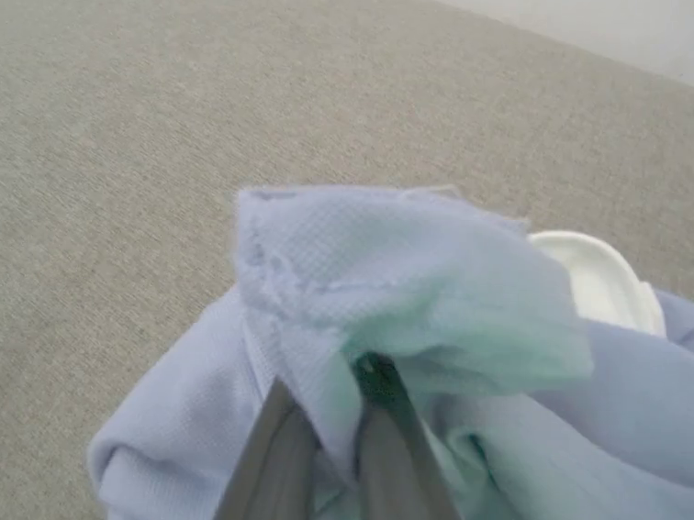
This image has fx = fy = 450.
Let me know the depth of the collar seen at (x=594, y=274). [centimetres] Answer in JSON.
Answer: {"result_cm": 15.2}
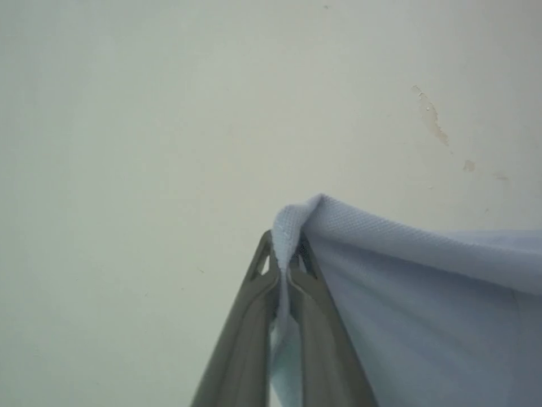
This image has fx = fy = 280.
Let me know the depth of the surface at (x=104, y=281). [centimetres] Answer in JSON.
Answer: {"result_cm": 37.6}
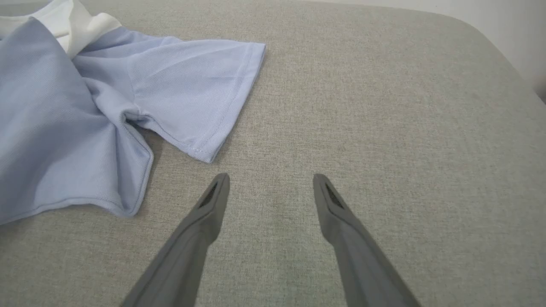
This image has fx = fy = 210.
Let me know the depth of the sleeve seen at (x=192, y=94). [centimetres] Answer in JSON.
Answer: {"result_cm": 19.5}
